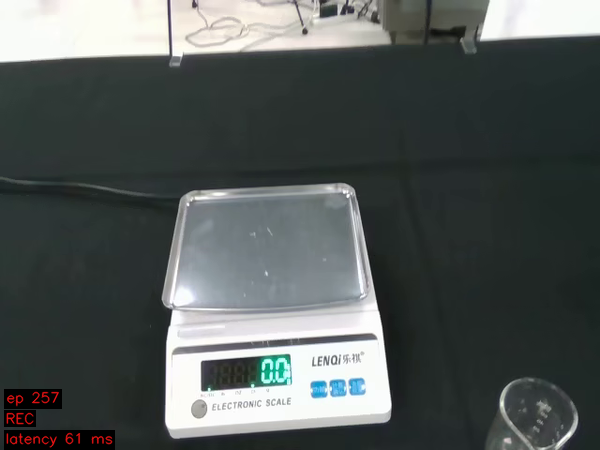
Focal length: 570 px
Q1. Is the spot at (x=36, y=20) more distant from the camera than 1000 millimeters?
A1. yes

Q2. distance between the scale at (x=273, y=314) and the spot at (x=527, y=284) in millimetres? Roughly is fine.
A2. 272 millimeters

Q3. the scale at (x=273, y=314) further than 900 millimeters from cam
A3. no

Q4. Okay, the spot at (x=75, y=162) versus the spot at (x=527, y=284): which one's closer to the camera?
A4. the spot at (x=527, y=284)

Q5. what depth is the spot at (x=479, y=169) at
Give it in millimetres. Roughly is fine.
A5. 731 millimeters

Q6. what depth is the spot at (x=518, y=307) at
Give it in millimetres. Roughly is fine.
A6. 572 millimeters

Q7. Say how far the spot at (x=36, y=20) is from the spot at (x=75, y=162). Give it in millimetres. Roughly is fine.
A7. 2403 millimeters

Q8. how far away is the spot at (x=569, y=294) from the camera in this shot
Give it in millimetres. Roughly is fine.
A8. 581 millimeters

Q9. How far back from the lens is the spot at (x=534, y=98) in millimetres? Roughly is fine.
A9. 847 millimeters

